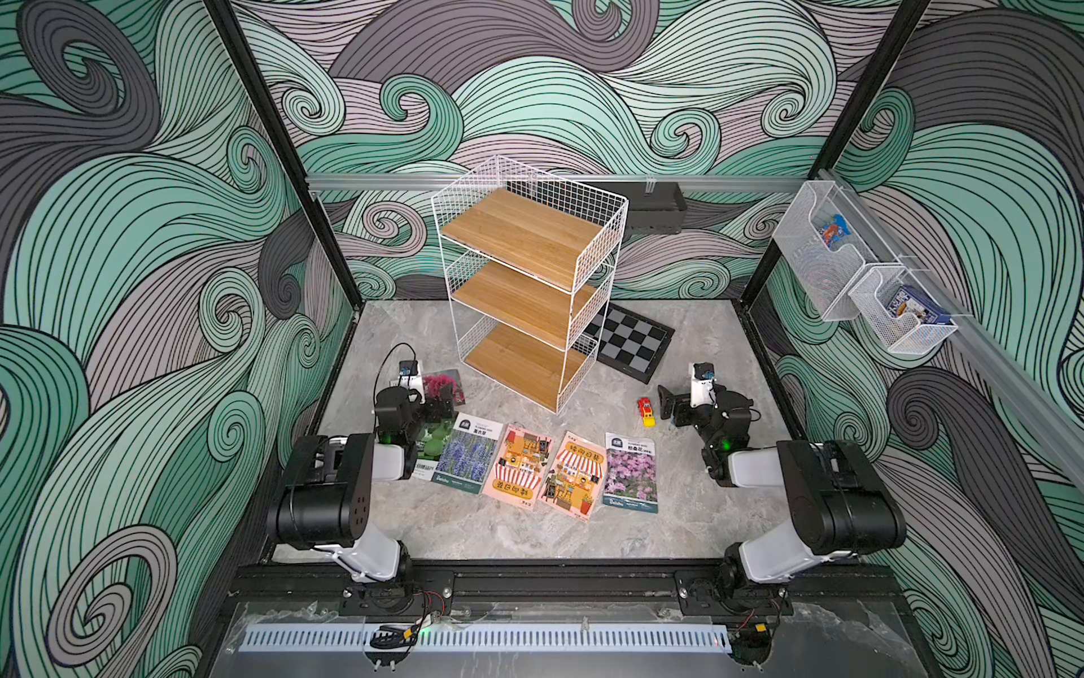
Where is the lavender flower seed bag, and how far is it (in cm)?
(466, 456), 92.5 cm
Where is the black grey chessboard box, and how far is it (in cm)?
(634, 346), 109.4 cm
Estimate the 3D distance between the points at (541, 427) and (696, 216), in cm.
66.8
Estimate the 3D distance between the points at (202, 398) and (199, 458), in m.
0.101
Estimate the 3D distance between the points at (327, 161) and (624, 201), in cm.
69.5
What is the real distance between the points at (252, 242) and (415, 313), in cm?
46.2
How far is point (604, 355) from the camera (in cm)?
106.9
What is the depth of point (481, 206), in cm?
83.7
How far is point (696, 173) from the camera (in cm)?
97.8
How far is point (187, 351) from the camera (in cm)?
66.8
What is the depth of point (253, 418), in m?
0.826
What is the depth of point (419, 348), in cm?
112.5
